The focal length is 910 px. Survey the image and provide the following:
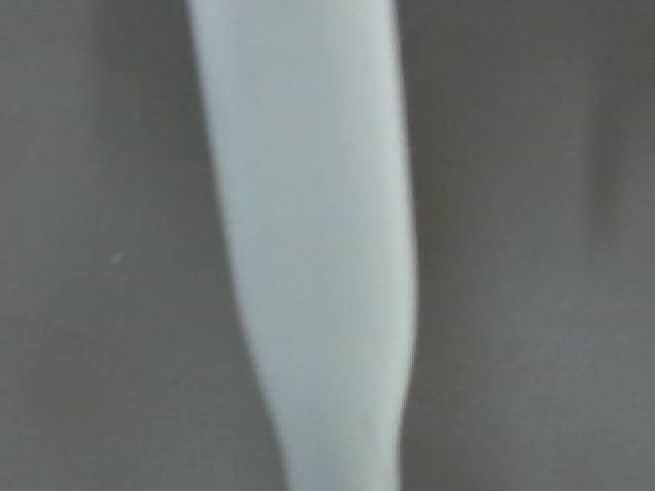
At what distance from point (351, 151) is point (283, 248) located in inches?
1.07

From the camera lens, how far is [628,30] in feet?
0.705

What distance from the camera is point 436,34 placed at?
0.220 m

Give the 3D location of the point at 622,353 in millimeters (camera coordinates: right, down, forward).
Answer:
(77, 28, 241)

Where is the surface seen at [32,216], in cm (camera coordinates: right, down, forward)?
(-7.9, -0.8, 24.6)

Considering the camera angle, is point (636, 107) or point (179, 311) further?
point (179, 311)

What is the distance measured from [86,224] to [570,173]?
0.127 metres

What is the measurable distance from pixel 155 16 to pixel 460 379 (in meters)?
0.123

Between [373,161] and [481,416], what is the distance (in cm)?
9.7

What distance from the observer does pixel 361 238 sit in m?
0.192

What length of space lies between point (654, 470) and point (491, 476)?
0.043 metres

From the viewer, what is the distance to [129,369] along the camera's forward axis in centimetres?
25.7

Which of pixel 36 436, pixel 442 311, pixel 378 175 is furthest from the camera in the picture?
pixel 36 436

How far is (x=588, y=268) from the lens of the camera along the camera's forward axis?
23.5 cm

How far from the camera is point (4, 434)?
0.267m

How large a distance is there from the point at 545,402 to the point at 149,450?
0.361 ft

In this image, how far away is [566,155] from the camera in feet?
0.742

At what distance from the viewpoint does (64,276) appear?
0.822ft

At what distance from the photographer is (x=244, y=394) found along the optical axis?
25.6cm

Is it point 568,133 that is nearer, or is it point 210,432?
point 568,133

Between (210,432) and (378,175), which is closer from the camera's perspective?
(378,175)

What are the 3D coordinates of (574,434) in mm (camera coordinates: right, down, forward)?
(66, 50, 249)

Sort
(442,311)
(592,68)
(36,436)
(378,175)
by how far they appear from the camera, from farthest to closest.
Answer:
1. (36,436)
2. (442,311)
3. (592,68)
4. (378,175)
